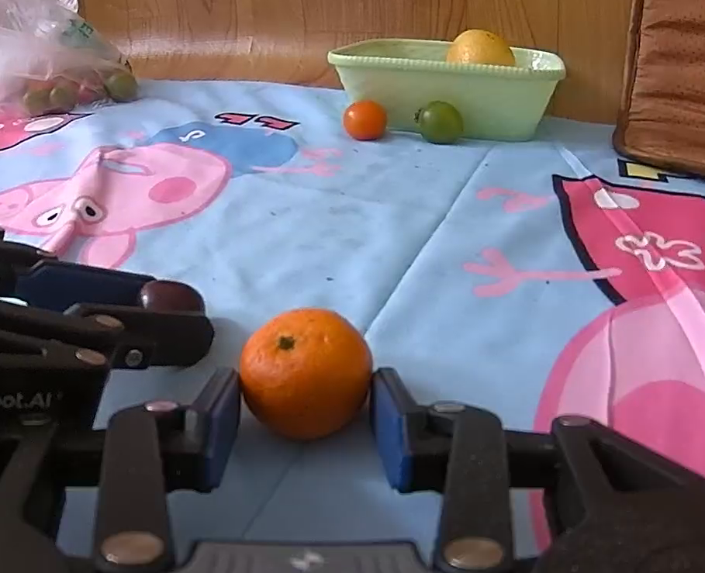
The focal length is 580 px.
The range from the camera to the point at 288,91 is twenty inches.
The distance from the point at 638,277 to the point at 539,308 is two inches.
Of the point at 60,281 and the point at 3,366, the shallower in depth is the point at 3,366.
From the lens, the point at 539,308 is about eight inches away.
